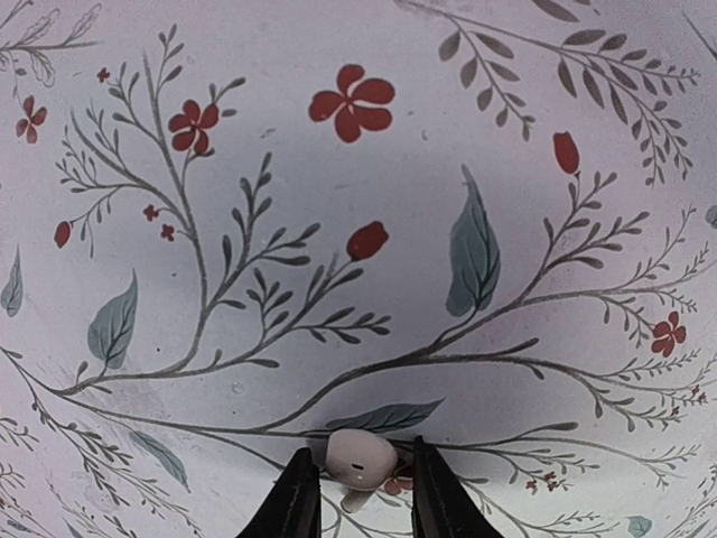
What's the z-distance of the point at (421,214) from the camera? approximately 0.079 metres
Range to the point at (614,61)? approximately 0.068 metres
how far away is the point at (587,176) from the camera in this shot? approximately 0.075 metres
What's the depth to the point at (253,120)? approximately 0.075 metres
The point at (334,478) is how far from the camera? approximately 0.091 metres
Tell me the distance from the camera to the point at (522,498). approximately 0.097 metres
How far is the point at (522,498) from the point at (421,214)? approximately 0.093 metres
